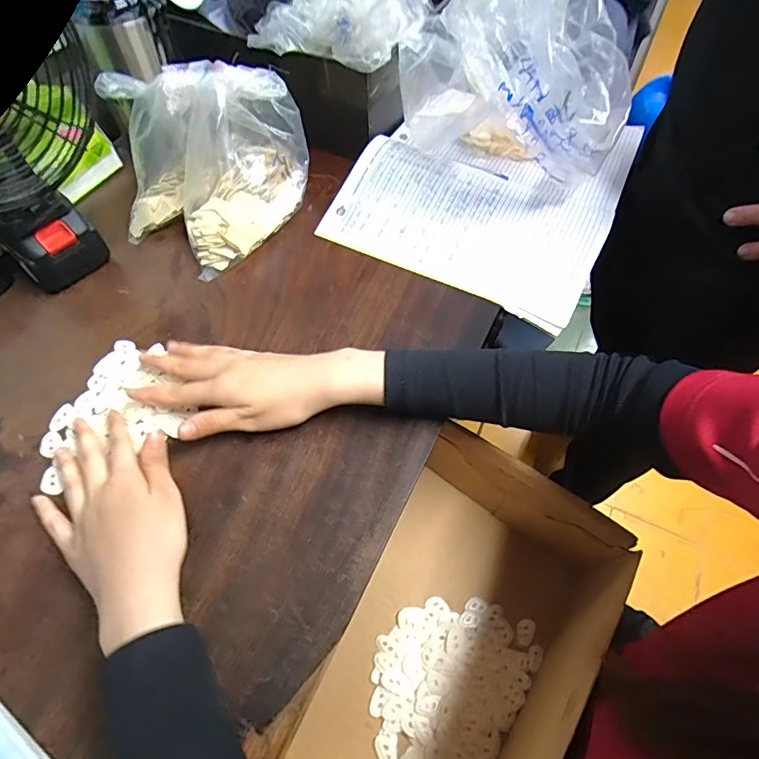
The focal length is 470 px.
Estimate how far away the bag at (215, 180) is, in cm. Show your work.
Endpoints: (206, 60), (206, 281)
Physical size: about 24.6 cm
Size in pixels = 281 - 60 = 221 px
Distance from the camera = focal length * physical size / size in pixels = 470 * 24.6 / 221 = 52.3 cm
